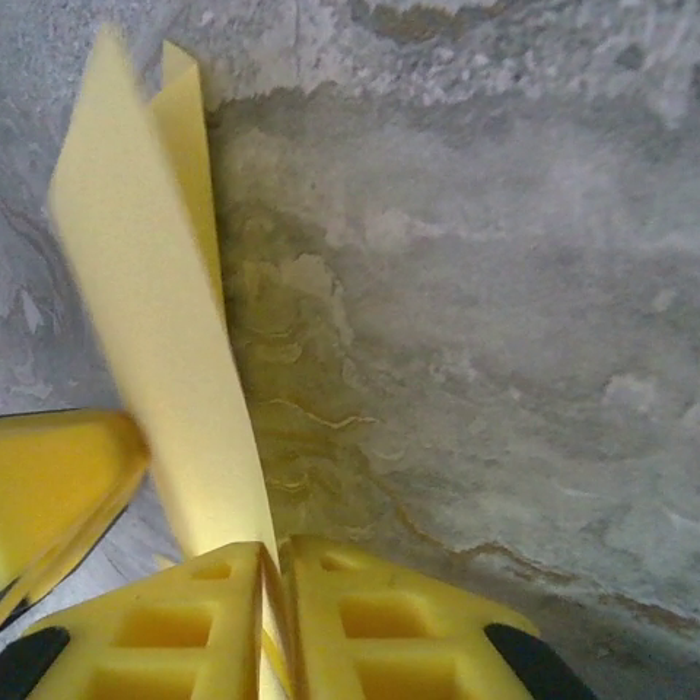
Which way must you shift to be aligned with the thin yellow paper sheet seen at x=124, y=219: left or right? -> left
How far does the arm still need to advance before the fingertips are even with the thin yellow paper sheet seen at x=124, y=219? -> 6.3 cm
